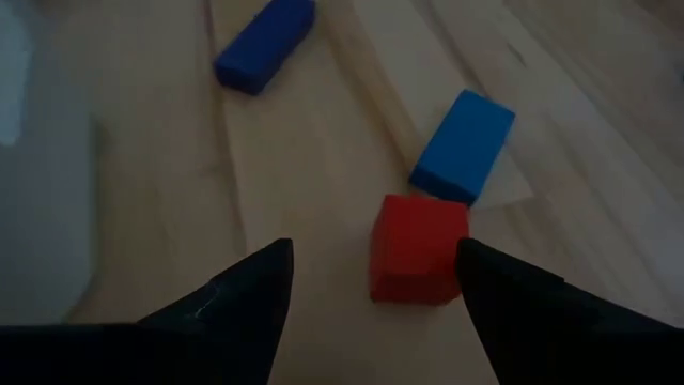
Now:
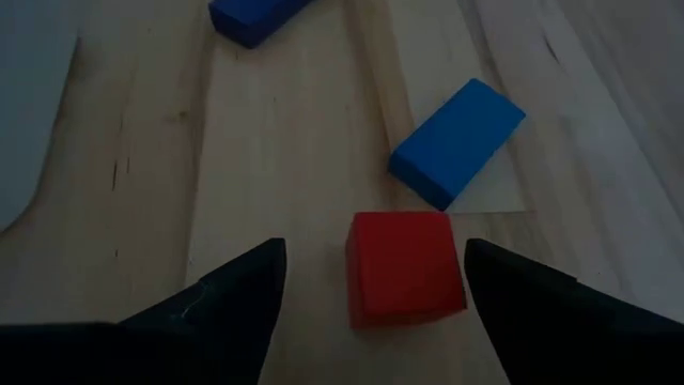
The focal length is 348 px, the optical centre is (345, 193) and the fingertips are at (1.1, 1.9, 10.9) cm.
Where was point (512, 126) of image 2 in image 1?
[507, 127]
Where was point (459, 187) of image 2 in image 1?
[478, 187]
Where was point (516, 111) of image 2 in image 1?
[506, 112]
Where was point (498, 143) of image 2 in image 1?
[500, 143]
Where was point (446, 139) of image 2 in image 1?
[457, 147]
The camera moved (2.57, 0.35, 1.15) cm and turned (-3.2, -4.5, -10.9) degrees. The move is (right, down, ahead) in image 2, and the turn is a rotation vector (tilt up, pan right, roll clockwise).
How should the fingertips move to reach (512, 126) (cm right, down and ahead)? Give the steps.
Same point in image 1: (507, 127)
Lens distortion: small
Corrected for the turn = (507, 127) rotated by (3.2, 4.5, 10.9) degrees = (555, 140)
Parallax in x = 555 - 512 = 43 px
Pixels from centre = 555 - 345 = 210 px
Depth = (focal length * move right - pixels from centre * move ahead) / parallax = (348 * 2.57 - 210 * 1.15) / 43 = (894.36 - 241.5) / 43 = 652.86 / 43 = 15.2 cm
Right of the camera = (x - centre x) * depth / focal length = (512 - 345) * 15.2 / 348 = 7.3 cm
Down from the camera = (y - centre y) * depth / focal length = (126 - 193) * 15.2 / 348 = -2.9 cm
From the fingertips = (right, down, depth) - fingertips = (7.3, -2.9, 15.2) - (1.1, 1.9, 10.9) = (6.2, -4.8, 4.3) cm
Between the fingers? no
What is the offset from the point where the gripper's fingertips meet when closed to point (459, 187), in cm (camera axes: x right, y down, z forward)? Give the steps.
Same point in image 1: (478, 187)
Lens distortion: small
Corrected for the turn = (478, 187) rotated by (3.2, 4.5, 10.9) degrees = (511, 196)
Parallax in x = 511 - 459 = 52 px
Pixels from centre = 511 - 345 = 166 px
Depth = (focal length * move right - pixels from centre * move ahead) / parallax = (348 * 2.57 - 166 * 1.15) / 52 = (894.36 - 190.9) / 52 = 703.46 / 52 = 13.5 cm
Right of the camera = (x - centre x) * depth / focal length = (459 - 345) * 13.5 / 348 = 4.4 cm
Down from the camera = (y - centre y) * depth / focal length = (187 - 193) * 13.5 / 348 = -0.2 cm
From the fingertips = (right, down, depth) - fingertips = (4.4, -0.2, 13.5) - (1.1, 1.9, 10.9) = (3.3, -2.1, 2.6) cm
Between the fingers? no
